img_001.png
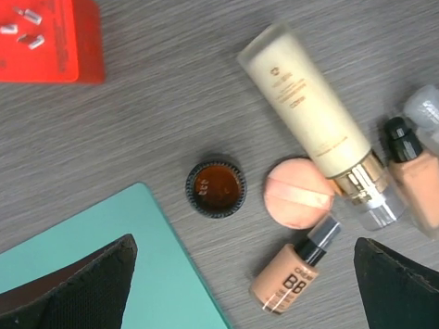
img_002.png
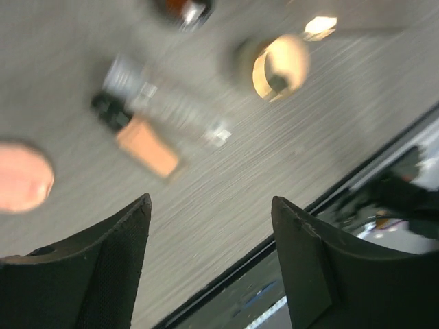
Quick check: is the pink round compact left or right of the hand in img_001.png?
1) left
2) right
2) right
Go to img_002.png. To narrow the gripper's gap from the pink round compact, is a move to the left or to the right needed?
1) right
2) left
2) left
